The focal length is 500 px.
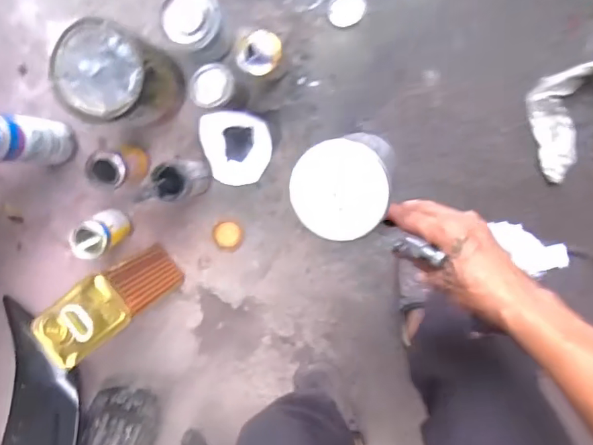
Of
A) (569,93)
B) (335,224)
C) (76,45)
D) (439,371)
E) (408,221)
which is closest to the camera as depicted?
(335,224)

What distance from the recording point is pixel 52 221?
1088 mm

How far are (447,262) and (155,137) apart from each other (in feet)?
2.260

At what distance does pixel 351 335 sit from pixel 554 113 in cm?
58.0

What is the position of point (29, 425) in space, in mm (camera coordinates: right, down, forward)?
(-547, 417, 1031)

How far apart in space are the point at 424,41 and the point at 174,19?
45.9 centimetres

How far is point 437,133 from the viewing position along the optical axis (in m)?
0.981

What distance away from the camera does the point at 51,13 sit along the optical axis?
1009mm

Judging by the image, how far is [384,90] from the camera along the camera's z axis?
96.8 cm

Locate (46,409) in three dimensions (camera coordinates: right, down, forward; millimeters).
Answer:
(-507, 380, 1019)

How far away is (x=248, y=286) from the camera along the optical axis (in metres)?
1.046

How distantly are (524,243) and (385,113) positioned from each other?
49.6 cm

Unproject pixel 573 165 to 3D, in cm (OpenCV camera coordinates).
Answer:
(52.6, -10.8, 94.2)

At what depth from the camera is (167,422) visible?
1058 mm

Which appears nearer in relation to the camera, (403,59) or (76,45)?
(76,45)

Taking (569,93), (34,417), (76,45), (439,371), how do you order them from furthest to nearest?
(34,417)
(569,93)
(76,45)
(439,371)

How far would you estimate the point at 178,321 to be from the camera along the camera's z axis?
1067mm

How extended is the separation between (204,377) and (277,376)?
0.155 m

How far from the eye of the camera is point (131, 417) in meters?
1.063

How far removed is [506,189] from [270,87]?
0.507 meters

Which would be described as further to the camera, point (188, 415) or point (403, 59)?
point (188, 415)

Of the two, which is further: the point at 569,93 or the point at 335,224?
the point at 569,93

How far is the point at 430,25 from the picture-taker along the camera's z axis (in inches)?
36.70
